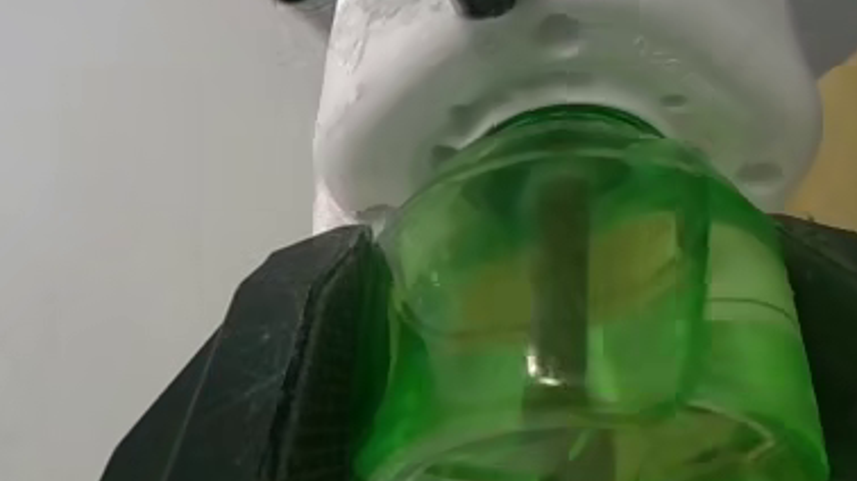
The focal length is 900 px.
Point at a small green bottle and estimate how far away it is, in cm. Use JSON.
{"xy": [597, 407], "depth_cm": 6.8}
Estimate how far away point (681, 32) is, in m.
0.089
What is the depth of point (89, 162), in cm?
40.5
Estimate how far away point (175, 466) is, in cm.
6.3
